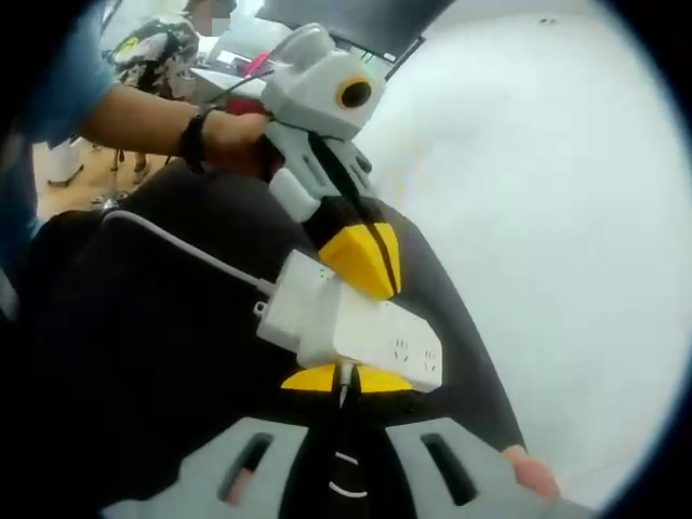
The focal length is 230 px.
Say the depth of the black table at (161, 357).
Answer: The camera is separated from the black table at (161, 357) by 3.9 inches.
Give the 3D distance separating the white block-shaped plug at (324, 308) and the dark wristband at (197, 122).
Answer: The distance separating the white block-shaped plug at (324, 308) and the dark wristband at (197, 122) is roughly 7.6 inches.
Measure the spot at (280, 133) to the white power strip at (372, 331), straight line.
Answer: The vector from the spot at (280, 133) to the white power strip at (372, 331) has a length of 5.3 inches.
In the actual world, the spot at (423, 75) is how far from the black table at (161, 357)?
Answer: From the spot at (423, 75) to the black table at (161, 357) it is 81.0 inches.
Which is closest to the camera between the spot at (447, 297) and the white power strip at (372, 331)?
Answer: Between the spot at (447, 297) and the white power strip at (372, 331), the one that comes first in depth is the white power strip at (372, 331).
